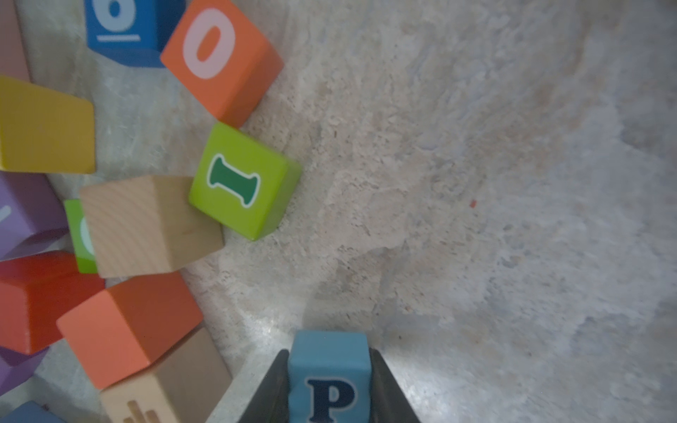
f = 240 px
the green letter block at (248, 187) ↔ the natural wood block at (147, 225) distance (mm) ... 33
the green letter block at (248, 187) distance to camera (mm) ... 77
